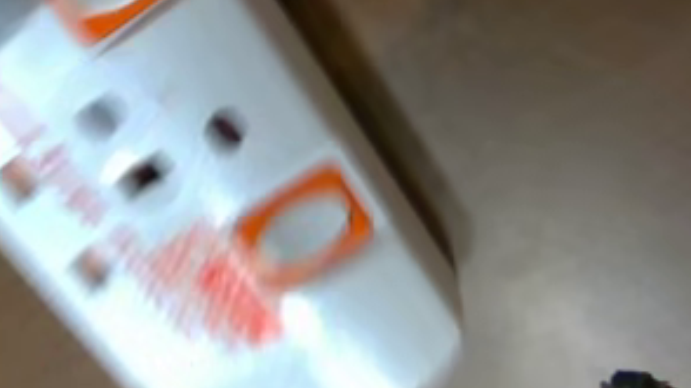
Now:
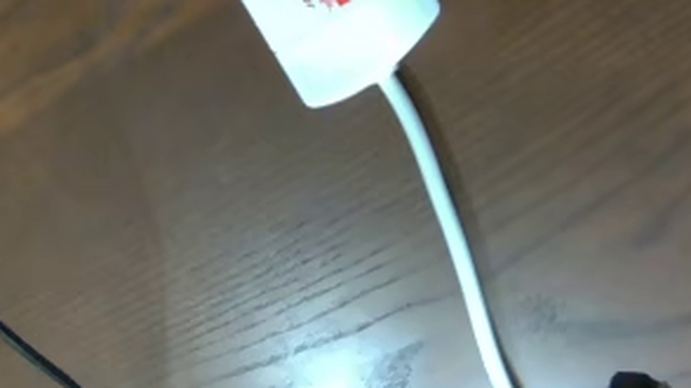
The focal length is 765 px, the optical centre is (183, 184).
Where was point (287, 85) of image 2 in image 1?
hidden
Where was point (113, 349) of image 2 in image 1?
out of view
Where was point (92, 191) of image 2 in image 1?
out of view
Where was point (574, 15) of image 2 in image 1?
out of view
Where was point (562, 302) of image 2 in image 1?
out of view
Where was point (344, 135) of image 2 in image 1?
out of view
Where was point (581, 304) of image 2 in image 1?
out of view
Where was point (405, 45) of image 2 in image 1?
out of view
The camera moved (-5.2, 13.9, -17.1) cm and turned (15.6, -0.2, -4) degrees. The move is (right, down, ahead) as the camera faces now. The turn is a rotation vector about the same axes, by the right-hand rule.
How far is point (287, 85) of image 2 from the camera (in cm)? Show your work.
Same point in image 1: hidden, so can't triangulate
Estimated depth: about 33.9 cm
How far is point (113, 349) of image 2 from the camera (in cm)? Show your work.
Same point in image 1: out of view, so can't triangulate
Estimated depth: about 39.7 cm
